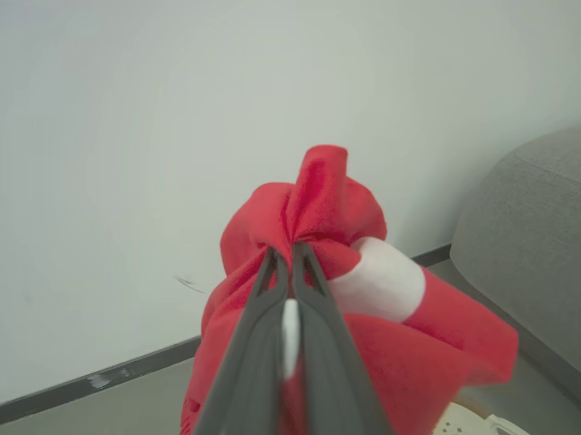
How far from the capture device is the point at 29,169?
319 mm

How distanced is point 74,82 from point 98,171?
0.099 metres

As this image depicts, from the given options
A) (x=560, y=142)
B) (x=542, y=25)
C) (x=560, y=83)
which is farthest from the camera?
(x=560, y=83)

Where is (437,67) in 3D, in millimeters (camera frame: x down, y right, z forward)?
(-223, 219, 424)

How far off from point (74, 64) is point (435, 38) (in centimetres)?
44.8

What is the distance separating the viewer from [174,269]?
1.476 feet

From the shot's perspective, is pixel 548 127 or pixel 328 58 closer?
pixel 328 58

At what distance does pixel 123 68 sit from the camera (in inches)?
11.94

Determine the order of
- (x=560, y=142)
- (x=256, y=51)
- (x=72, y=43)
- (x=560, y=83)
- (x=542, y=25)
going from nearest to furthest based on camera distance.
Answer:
(x=72, y=43) < (x=256, y=51) < (x=560, y=142) < (x=542, y=25) < (x=560, y=83)

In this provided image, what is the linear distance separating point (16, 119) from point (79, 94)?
68mm

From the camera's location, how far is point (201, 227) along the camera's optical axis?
43.0 cm

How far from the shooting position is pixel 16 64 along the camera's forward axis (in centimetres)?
27.1

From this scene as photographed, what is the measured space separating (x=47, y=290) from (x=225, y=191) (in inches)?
10.78

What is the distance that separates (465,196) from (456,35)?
12.37 inches

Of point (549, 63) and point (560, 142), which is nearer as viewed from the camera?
point (560, 142)

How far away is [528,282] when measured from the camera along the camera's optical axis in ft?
1.291

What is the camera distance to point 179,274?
1.497 feet

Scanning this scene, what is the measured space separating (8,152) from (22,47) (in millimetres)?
111

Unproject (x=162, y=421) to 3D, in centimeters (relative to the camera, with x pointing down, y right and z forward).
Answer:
(32.1, -20.0, 46.5)

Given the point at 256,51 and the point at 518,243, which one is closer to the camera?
the point at 256,51

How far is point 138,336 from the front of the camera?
0.490m

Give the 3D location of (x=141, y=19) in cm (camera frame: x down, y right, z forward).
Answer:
(-20.0, -15.0, 28.7)

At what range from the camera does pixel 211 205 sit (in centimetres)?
41.7
